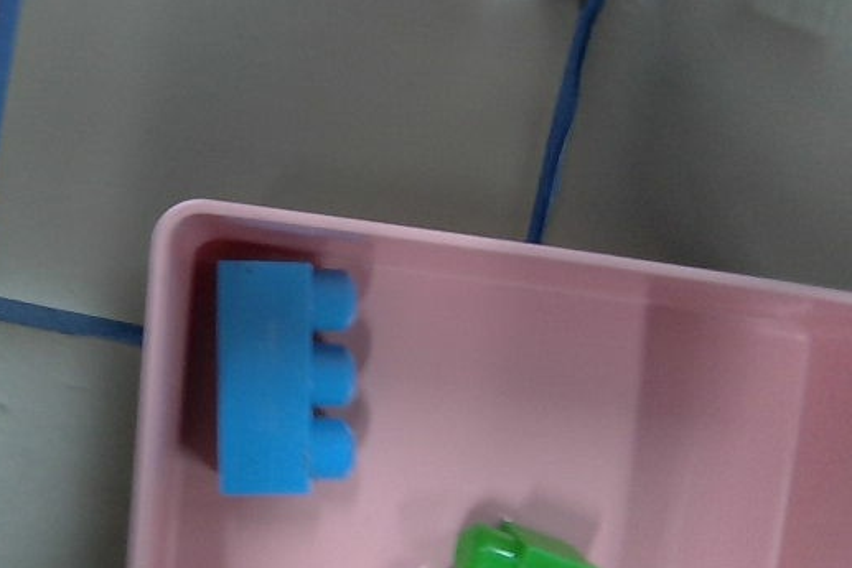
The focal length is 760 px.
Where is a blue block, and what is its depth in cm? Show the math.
Location: (279, 374)
Edge pixels: (287, 262), (287, 494)
Span in pixels = 494 − 262 = 232 px
True span ≈ 9.5 cm
Distance = focal length × true span ÷ span in pixels = 760 × 9.5 ÷ 232 = 31.1 cm
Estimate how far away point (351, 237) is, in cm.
25.8
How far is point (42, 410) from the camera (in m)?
0.334
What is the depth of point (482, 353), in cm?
35.4
